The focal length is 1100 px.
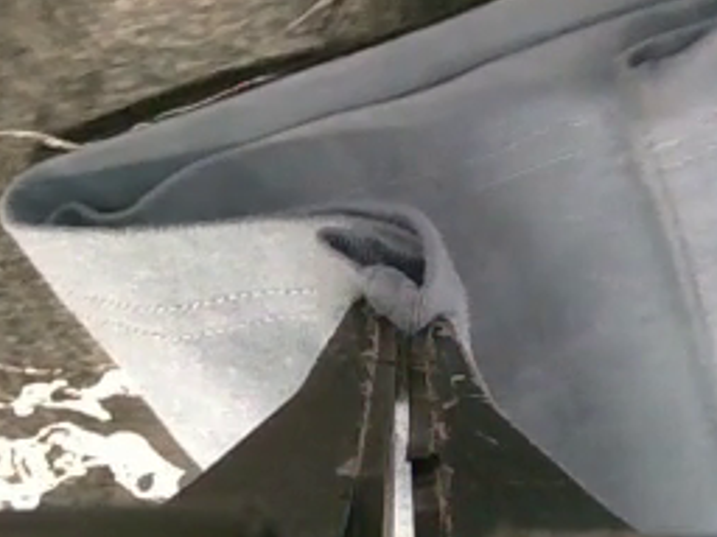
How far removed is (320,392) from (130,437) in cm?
13.6

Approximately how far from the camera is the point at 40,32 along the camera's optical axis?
177 millimetres

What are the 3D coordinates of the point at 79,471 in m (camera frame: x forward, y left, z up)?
(0.245, 0.061, -0.044)

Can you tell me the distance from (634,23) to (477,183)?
0.039 m

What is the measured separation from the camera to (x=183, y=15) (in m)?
0.174

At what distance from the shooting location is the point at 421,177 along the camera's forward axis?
0.621ft

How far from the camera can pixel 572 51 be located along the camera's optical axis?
17.2cm

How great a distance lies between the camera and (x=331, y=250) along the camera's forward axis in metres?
0.160

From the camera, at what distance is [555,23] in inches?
6.70

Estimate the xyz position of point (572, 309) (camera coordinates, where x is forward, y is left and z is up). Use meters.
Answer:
(0.204, -0.040, -0.007)

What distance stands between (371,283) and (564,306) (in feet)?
0.207

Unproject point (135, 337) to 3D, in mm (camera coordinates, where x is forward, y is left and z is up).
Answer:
(200, 40, -12)

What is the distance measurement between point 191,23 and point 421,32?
0.037 metres

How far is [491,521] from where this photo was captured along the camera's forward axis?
0.081 metres

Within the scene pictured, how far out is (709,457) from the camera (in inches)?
8.92

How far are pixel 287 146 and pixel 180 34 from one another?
0.085ft

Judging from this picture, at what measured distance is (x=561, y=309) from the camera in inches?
8.05
